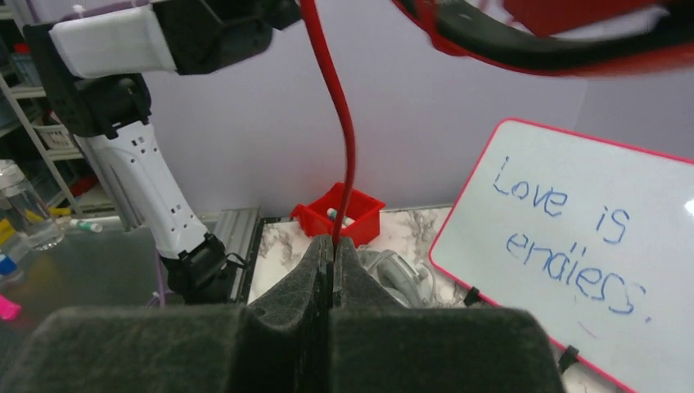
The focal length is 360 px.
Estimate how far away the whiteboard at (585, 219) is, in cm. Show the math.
Real size ~ 30.1 cm
Edge pixels: (556, 342), (605, 142)
Apparent size = sqrt((605 - 556)**2 + (342 - 142)**2) = 206 px
Distance = focal length * real size / apparent size = 360 * 30.1 / 206 = 52.6 cm
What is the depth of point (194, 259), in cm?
53.0
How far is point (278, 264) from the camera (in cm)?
70.9
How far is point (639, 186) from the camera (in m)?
0.482
